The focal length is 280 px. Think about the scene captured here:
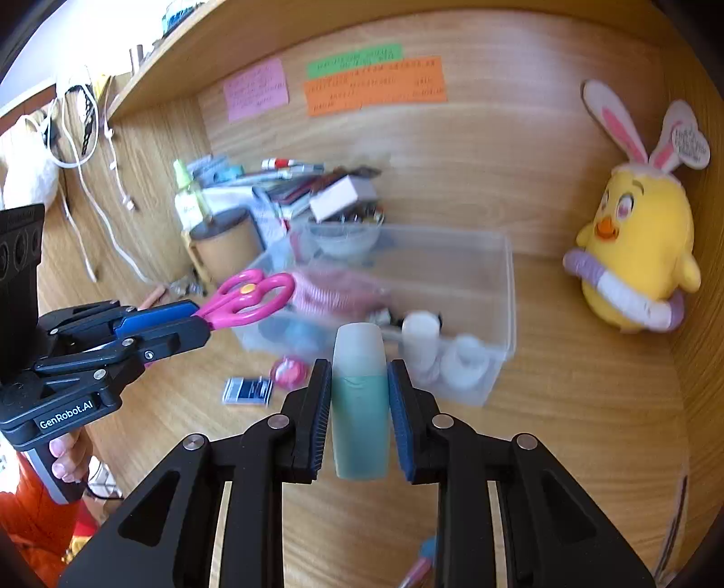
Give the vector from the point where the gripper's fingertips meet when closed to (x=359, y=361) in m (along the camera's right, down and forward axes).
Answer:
(0.000, -0.011, -0.013)

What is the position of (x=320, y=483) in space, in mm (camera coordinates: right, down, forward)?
(-27, 135, 173)

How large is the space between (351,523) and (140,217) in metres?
0.54

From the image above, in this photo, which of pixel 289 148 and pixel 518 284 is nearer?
pixel 518 284

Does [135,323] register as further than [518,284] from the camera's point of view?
No

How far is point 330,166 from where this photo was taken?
0.41 metres

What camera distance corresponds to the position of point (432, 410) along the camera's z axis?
86 mm

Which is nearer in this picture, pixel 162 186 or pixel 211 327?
pixel 211 327

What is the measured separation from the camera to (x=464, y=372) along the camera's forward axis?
0.18 metres

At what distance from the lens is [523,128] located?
25.0 centimetres

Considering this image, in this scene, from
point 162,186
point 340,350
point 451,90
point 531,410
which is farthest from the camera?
point 162,186

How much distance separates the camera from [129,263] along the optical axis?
37.3cm

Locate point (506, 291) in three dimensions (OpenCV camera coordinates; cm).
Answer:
(11.9, -0.7, 20.0)

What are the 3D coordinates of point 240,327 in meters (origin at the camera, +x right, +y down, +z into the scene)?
(-0.121, 0.028, 0.272)

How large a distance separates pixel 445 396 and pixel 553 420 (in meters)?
0.10

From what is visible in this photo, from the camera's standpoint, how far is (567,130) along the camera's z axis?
0.717 feet

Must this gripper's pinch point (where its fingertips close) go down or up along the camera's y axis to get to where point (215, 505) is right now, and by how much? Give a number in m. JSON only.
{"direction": "down", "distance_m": 0.021}

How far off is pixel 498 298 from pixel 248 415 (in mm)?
285

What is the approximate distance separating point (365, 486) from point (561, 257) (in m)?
0.38

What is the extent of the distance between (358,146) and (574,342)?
378 mm

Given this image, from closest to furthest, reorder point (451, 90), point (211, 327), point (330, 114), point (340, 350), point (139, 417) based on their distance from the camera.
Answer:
1. point (340, 350)
2. point (211, 327)
3. point (139, 417)
4. point (451, 90)
5. point (330, 114)

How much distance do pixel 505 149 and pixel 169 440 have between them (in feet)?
1.67

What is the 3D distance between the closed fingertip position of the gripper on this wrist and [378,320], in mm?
107

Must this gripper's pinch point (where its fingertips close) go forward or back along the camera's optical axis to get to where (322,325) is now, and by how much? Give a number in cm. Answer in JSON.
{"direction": "forward", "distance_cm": 7.7}

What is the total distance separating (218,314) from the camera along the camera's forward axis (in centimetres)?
15.0

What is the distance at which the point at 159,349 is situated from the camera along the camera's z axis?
0.12 meters

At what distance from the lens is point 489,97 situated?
0.24 metres
